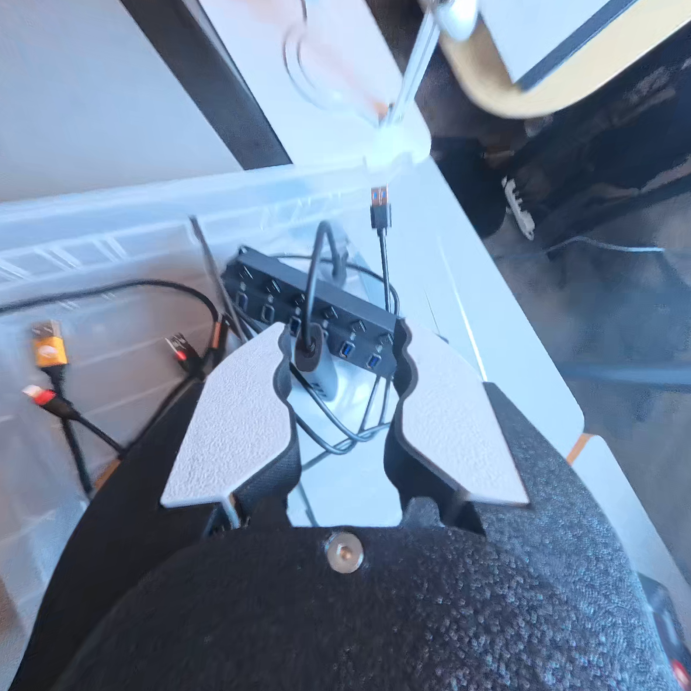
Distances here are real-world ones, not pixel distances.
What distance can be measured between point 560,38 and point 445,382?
0.565 ft

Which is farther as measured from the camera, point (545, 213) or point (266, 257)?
point (545, 213)

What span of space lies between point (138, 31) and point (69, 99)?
0.082 metres

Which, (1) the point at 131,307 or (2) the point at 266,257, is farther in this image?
(1) the point at 131,307

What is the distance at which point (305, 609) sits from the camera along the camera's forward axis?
0.143 ft

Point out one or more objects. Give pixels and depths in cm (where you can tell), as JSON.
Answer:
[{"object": "red plug", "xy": [39, 394], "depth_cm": 19.2}, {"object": "clear bin", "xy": [106, 219]}, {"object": "orange plug", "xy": [49, 343], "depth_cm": 20.0}, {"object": "small grey hub", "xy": [321, 373], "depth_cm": 18.4}, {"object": "long black hub", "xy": [336, 308], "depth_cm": 19.2}]

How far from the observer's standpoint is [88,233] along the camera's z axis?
14.9 centimetres

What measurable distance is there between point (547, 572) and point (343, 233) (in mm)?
285

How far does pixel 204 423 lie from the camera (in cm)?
7.8

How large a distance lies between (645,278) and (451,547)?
243.1cm

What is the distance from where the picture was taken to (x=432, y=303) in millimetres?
324

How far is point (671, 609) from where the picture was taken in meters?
0.326

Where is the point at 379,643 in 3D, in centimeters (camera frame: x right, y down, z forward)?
(0.5, 4.0, 4.1)

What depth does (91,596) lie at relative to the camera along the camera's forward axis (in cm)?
4.8

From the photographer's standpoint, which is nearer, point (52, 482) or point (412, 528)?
point (412, 528)

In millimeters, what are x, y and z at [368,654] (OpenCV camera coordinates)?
(3, 41, 40)

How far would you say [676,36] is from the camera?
62.8cm

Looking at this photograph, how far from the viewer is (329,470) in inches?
10.59
